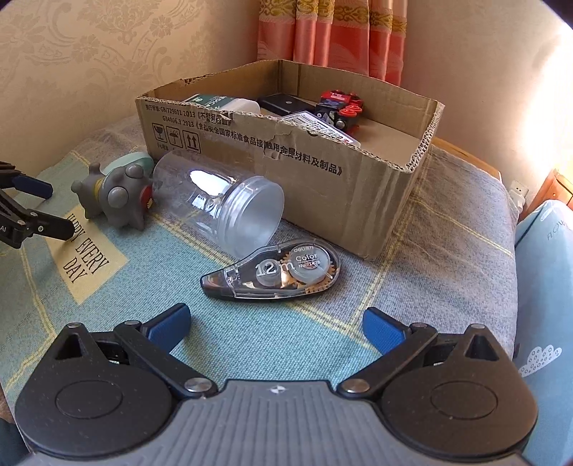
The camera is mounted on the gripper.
Prompt: Compared with the red toy vehicle at (x=340, y=106), is the black case at (x=283, y=102) closer to the camera?
Response: no

Prompt: how far away is the correction tape dispenser at (x=276, y=272) from the camera in this shot
(in inches)
Response: around 6.3 in

Prompt: Pixel (x=363, y=117) vs the box at (x=315, y=161): is the first one farther from the camera?
Response: yes

Prompt: Find the depth of pixel (x=62, y=346). (in inches)
Response: around 2.4 in

Prompt: Which would the camera see as farther away: pixel (x=149, y=180) or pixel (x=308, y=348)?
Response: pixel (x=149, y=180)

Prompt: Pixel (x=62, y=346) to the red toy vehicle at (x=340, y=106), how far in inches?
Response: around 12.5 in

Prompt: What's the distance from my viewpoint to pixel (x=399, y=395) in inches?
Response: around 1.9 in

